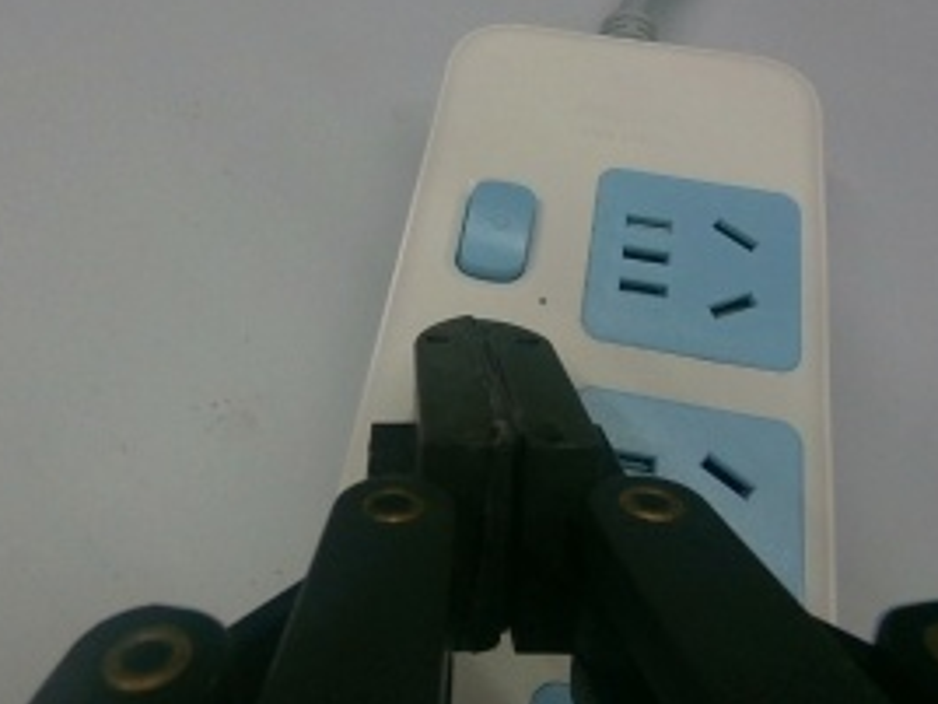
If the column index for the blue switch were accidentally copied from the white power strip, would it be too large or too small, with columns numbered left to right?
too large
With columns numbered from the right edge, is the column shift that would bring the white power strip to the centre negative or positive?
positive
